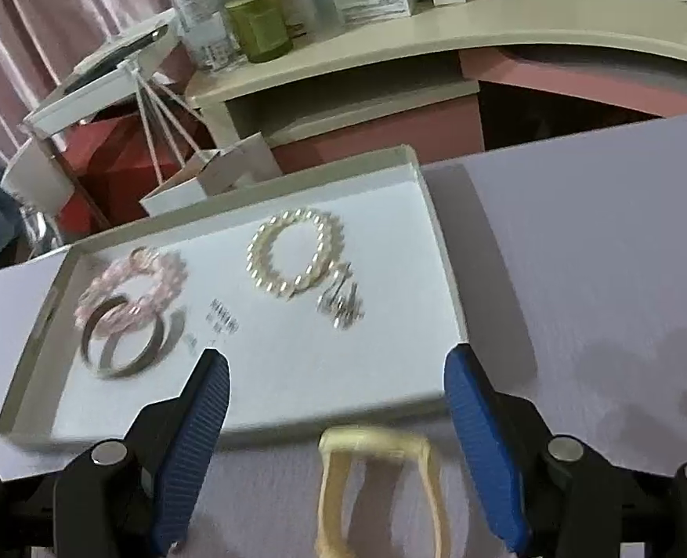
Give me the depth of the green jar at pixel x=261, y=24. Measure in millimetres. A rough figure will do.

585 millimetres.

What's the range from the camera to the point at x=213, y=187 in millimetres? A rough figure will do.

620 millimetres.

Distance from camera: which is greater, the yellow watch at pixel x=378, y=518 or the shallow grey tray at pixel x=338, y=366?

The shallow grey tray.

Could you work out the distance between the shallow grey tray at pixel x=338, y=366 and the point at x=402, y=539 in millimetres? A rough figure will do.

100 millimetres.

Find the depth of the point at x=645, y=128. Measure in millimetres. A rough figure will do.

304 millimetres.

Check which of the curved cream desk at pixel x=535, y=32 and the point at x=402, y=539 is farther from the camera.

The curved cream desk at pixel x=535, y=32.

depth from camera for the point at x=55, y=266
Measure in millimetres. A rough figure will do.

416 millimetres.

